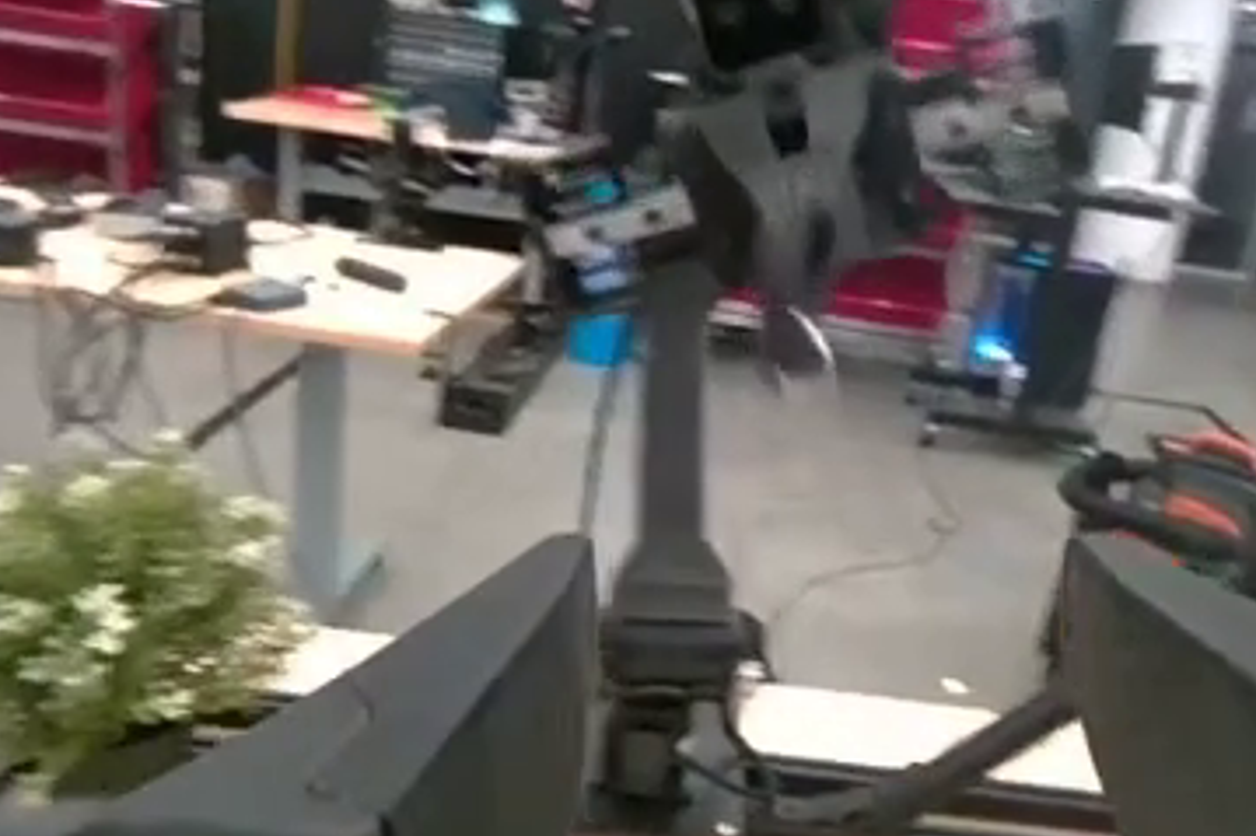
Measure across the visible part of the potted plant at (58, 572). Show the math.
Actual size: about 14.6 cm
Endpoints: (13, 471), (131, 737)
Size in the image = sqrt((131 - 13)^2 + (737 - 471)^2) = 291 px
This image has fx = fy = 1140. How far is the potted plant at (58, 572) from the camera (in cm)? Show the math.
Distance = focal length * actual size / size in the image = 1140 * 14.6 / 291 = 57.2 cm
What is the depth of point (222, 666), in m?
0.584
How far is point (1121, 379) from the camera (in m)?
4.098
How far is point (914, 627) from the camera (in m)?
2.736
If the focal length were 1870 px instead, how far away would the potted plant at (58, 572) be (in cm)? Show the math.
Distance = focal length * actual size / size in the image = 1870 * 14.6 / 291 = 93.8 cm
